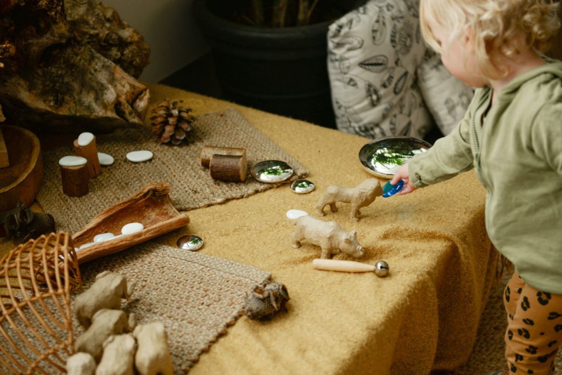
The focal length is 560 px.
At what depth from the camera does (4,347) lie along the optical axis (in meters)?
0.90

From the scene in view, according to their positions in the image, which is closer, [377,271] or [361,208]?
[377,271]

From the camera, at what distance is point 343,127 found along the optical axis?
72.1 inches

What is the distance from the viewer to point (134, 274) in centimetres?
104

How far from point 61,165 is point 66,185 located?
0.16 ft

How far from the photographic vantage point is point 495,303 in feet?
4.87

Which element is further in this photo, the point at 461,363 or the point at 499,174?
the point at 461,363

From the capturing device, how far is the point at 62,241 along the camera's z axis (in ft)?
3.42

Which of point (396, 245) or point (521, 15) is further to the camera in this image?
point (396, 245)

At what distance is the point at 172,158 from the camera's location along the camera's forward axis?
4.66 feet

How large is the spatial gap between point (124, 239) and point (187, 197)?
9.1 inches

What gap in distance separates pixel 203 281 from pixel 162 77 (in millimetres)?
1213

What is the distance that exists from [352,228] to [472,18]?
0.50 m

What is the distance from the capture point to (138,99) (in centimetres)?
144

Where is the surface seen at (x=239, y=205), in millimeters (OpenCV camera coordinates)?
(-94, 39, 1258)

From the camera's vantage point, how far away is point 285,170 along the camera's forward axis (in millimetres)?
1340

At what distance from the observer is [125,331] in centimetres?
86

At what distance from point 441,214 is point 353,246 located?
0.82ft

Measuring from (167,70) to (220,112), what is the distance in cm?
55

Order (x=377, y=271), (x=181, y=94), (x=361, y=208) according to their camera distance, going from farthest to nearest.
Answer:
(x=181, y=94) → (x=361, y=208) → (x=377, y=271)

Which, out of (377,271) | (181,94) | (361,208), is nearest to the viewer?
(377,271)

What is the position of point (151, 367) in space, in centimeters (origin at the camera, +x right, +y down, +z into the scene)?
(-18, 25, 78)

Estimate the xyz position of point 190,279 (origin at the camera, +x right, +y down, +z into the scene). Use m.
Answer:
(-0.17, 0.17, 1.03)
